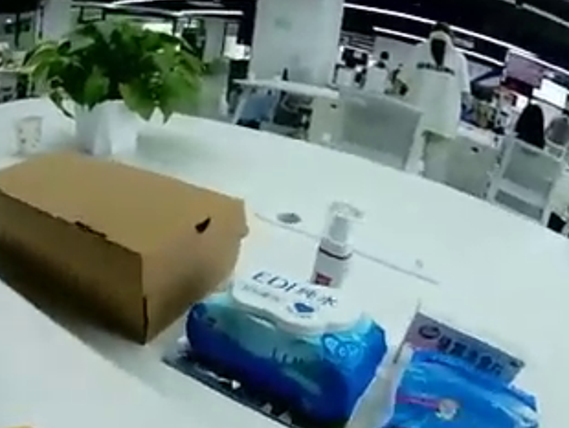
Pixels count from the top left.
Is pixel 483,353 set back farther from the camera than pixel 270,74? Return a boolean. -> false
what depth is pixel 74,208 at
Reply in plain English. -> Maybe 0.32 meters.
From this vantage point, how far off is pixel 413,37? Reply in plain English. -> Close to 5.89 meters.
Give me the depth of pixel 74,197. Reply in plain English. -> Estimated at 0.34 meters.
How far would I have to move to get from pixel 74,208 to pixel 109,6 in a straight line? Reply in plain English. -> Best guess: 6.76 meters.
What is the Euclidean distance between pixel 74,197 and pixel 413,37? Reply in plain English. -> Roughly 6.77 meters in a straight line.
So is pixel 338,24 further from the camera than 3.6 meters, would you say? Return a boolean. -> true
